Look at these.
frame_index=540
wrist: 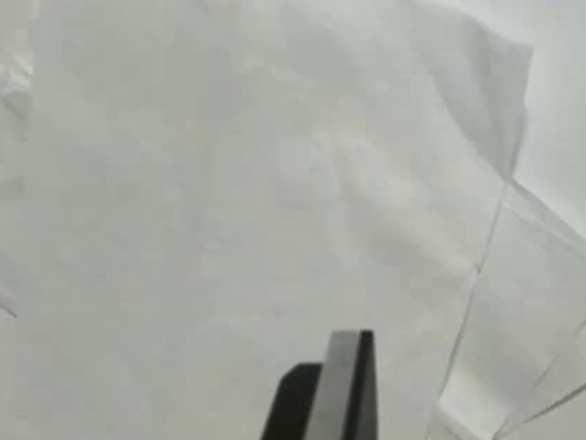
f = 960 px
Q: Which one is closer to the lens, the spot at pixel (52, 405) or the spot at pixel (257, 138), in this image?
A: The spot at pixel (257, 138)
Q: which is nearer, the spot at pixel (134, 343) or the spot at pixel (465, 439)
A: The spot at pixel (465, 439)
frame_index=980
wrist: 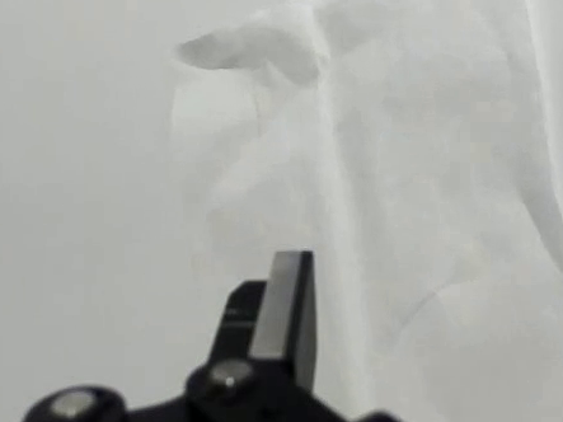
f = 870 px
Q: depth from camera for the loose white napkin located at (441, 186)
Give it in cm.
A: 30.3 centimeters
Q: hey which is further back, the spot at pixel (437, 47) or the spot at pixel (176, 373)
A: The spot at pixel (176, 373)
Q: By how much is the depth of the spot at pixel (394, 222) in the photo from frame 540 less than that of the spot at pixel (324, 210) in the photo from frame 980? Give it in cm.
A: 4.4 centimeters
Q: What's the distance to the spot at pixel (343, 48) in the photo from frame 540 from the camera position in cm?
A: 27.9 centimeters
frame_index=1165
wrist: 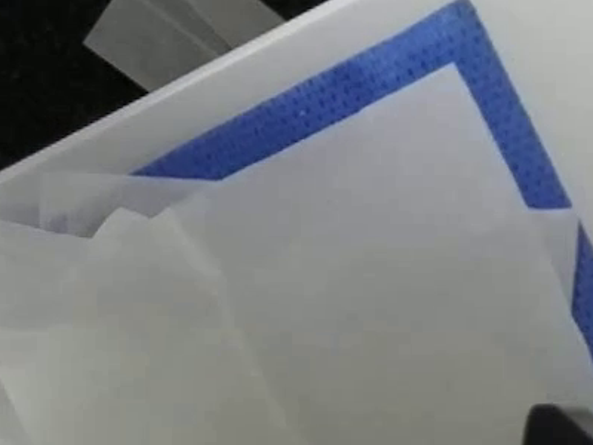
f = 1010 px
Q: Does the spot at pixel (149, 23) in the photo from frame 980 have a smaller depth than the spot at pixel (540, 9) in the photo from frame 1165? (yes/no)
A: No
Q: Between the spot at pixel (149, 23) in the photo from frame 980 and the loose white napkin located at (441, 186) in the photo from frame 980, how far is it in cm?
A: 15.6 centimeters
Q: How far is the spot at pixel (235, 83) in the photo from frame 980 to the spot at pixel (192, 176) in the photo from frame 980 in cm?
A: 4.2 centimeters
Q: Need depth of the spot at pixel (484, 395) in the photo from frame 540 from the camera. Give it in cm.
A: 28.2 centimeters
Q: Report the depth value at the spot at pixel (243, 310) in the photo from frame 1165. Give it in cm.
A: 31.6 centimeters
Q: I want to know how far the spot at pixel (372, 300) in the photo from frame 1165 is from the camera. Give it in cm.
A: 31.9 centimeters
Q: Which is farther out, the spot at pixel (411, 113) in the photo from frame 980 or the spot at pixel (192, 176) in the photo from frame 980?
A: The spot at pixel (192, 176) in the photo from frame 980
